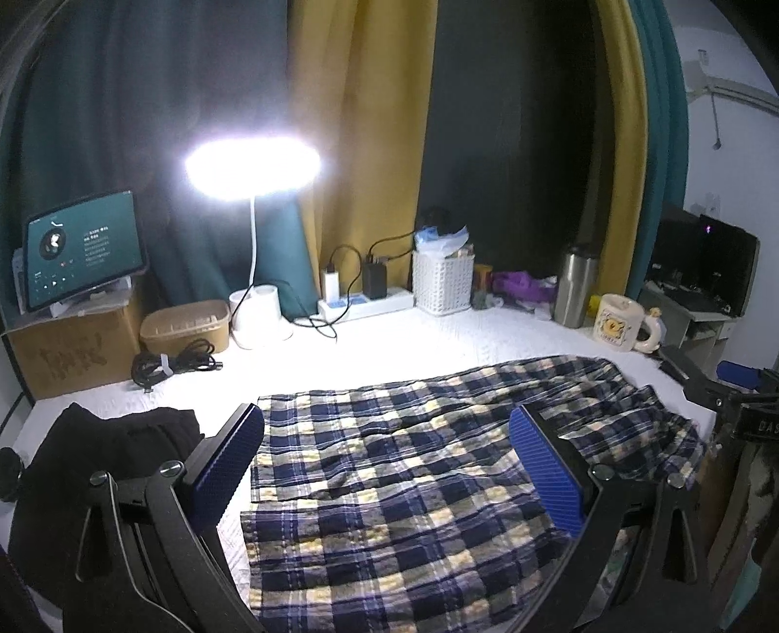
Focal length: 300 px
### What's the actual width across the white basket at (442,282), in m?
My estimate is 0.120 m.

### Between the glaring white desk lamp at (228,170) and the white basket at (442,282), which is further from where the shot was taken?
The white basket.

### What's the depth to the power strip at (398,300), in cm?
The power strip at (398,300) sits about 60.6 cm away.

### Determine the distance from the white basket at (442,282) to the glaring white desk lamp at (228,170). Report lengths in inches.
My estimate is 16.3 in.

